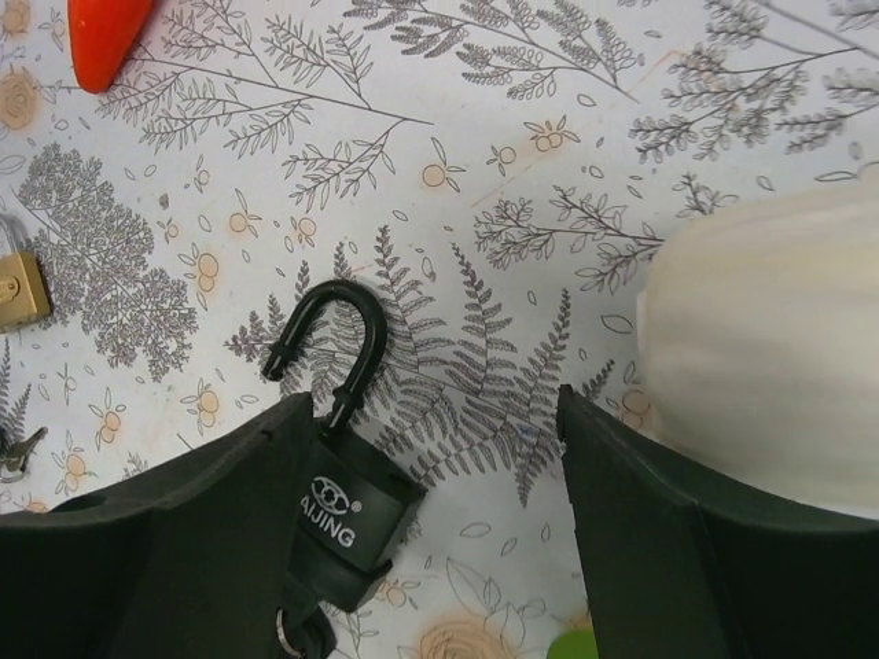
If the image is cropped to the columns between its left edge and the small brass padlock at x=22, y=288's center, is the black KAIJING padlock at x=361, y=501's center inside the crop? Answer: no
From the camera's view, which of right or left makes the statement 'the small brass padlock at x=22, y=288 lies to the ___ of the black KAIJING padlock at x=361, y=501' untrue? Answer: right
